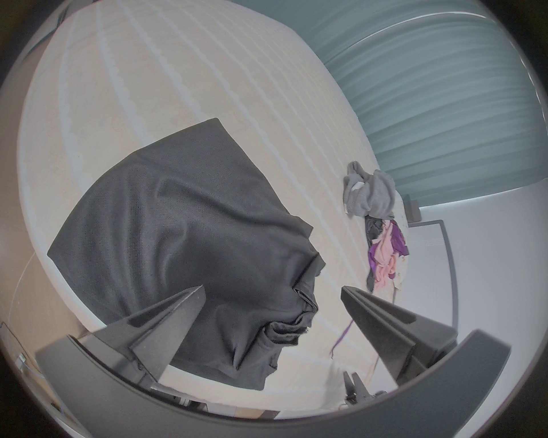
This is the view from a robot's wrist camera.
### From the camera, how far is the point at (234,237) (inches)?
About 6.1 in

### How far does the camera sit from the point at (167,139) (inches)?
About 4.7 in

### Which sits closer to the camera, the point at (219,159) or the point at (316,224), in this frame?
The point at (219,159)

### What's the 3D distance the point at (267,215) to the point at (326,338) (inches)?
About 11.8 in

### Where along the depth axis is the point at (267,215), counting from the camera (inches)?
About 7.3 in

